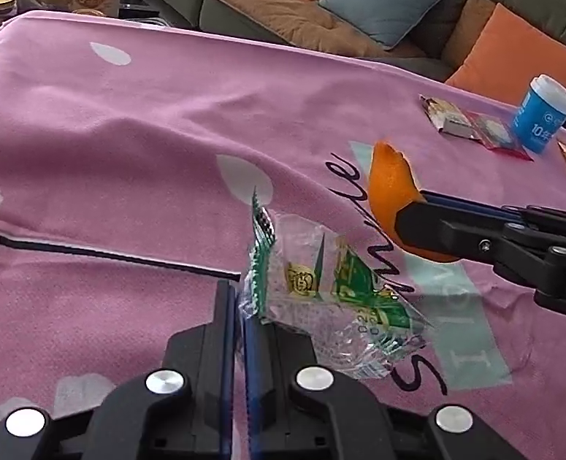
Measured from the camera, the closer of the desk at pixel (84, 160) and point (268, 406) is point (268, 406).
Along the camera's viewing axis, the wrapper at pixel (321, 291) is 0.126 m out.
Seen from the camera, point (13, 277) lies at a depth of 0.161 m.
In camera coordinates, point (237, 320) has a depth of 0.104 m.
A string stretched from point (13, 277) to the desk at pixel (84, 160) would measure 0.075 m.
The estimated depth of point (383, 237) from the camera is 0.253 m.
